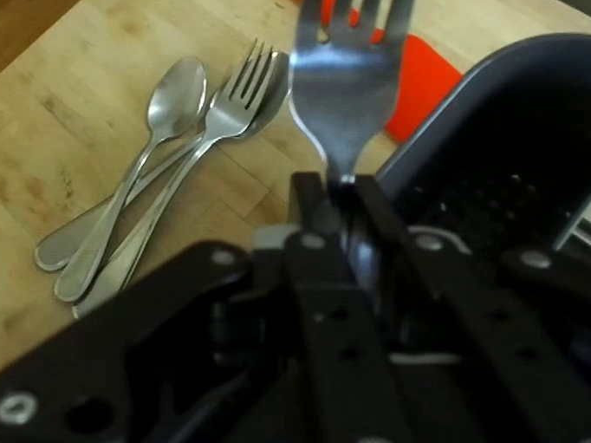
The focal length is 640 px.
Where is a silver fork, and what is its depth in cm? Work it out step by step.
Pixel: (346, 68)
Edges: (299, 18), (405, 38)
Size in pixels = sqrt((405 - 299)^2 + (38 - 18)^2) = 108 px
Actual size ≈ 2.9 cm
Distance = focal length * actual size / size in pixels = 640 * 2.9 / 108 = 17.2 cm
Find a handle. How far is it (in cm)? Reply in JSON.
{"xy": [134, 241], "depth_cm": 37.2}
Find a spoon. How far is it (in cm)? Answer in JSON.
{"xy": [177, 102], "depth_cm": 39.8}
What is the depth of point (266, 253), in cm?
13.2
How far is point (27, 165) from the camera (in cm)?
41.2
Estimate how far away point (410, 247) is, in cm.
12.5
